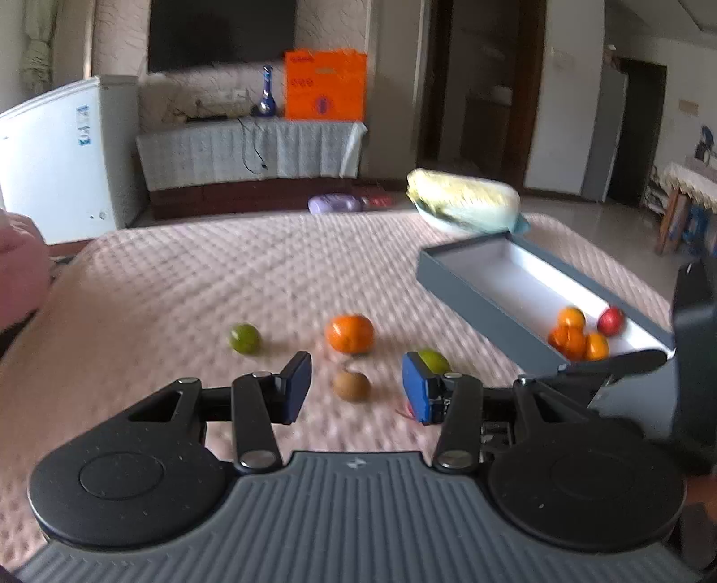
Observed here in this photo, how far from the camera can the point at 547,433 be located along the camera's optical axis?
0.202ft

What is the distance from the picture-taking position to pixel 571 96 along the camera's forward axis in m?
2.128

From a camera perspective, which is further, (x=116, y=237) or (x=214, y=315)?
(x=116, y=237)

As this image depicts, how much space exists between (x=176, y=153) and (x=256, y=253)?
1489 millimetres

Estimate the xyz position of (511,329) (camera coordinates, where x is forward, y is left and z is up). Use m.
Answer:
(0.282, -0.140, -0.044)

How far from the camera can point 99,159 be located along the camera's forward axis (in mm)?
1187

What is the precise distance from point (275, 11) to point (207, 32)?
1.376 ft

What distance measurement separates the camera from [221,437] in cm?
20.4

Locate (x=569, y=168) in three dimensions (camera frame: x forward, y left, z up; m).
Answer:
(2.541, -1.973, 1.053)

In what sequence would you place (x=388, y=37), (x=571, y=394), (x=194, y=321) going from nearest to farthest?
(x=571, y=394), (x=194, y=321), (x=388, y=37)

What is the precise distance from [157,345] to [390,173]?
2.172 metres

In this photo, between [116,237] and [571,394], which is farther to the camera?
[116,237]

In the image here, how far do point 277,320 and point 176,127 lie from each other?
1795 mm

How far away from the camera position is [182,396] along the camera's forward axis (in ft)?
0.275

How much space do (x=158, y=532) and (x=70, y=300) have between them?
42.5 centimetres

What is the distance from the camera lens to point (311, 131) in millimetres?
1600

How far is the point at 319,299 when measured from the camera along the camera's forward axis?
35.9cm

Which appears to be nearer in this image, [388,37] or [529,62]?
[388,37]

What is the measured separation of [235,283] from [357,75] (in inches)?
59.66

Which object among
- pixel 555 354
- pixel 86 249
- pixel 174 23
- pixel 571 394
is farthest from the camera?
pixel 174 23

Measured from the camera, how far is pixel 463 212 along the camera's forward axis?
1.734 feet

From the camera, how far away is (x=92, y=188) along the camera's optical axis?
124.4 cm

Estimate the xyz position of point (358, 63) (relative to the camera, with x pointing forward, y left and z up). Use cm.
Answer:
(141.7, -0.3, 108.9)
